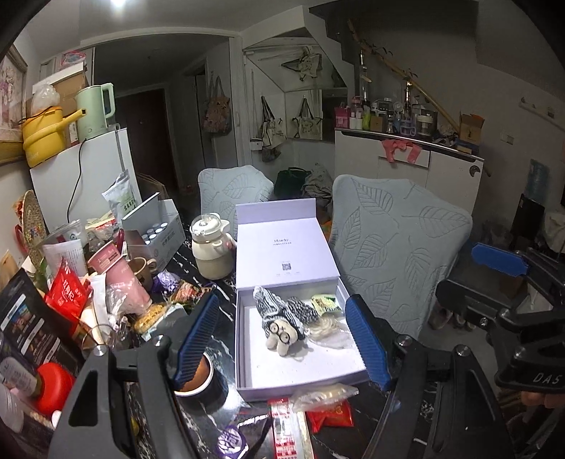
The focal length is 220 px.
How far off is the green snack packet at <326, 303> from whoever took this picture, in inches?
17.5 in
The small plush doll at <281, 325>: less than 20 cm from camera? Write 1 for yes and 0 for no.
0
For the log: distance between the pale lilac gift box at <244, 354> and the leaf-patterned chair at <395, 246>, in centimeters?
49.6 cm
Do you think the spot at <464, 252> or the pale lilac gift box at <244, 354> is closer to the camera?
the pale lilac gift box at <244, 354>
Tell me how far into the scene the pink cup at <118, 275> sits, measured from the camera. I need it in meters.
0.379 m
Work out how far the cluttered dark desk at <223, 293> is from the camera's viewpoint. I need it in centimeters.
51.3 cm
